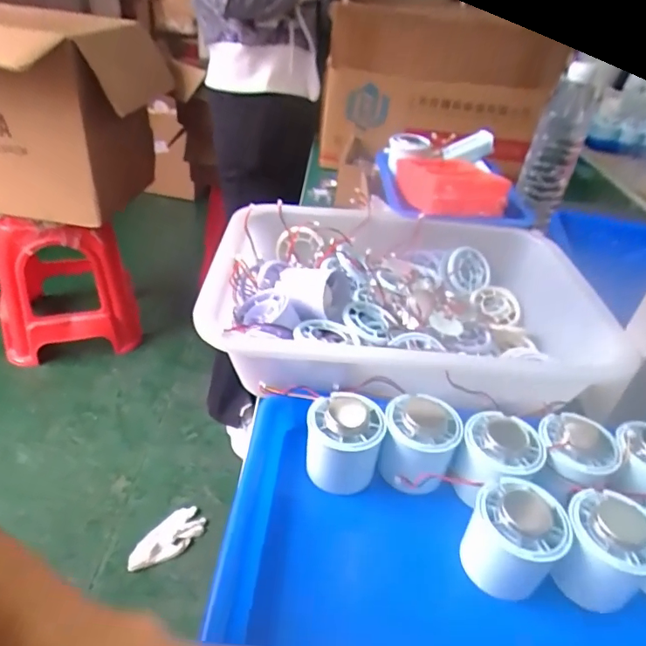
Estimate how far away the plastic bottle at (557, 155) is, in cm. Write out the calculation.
Endpoints: (594, 62), (533, 225)
Physical size ≈ 24.1 cm
Size in pixels = √((594 - 533)² + (225 - 62)²) = 174 px
Focal length ≈ 500 px
Depth = focal length · physical size / size in pixels = 500 · 24.1 / 174 = 69.3 cm
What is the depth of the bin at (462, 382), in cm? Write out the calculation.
Endpoints: (191, 315), (632, 348)
Physical size ≈ 43.9 cm
Size in pixels = √((632 - 191)² + (348 - 315)²) = 442 px
Depth = focal length · physical size / size in pixels = 500 · 43.9 / 442 = 49.7 cm
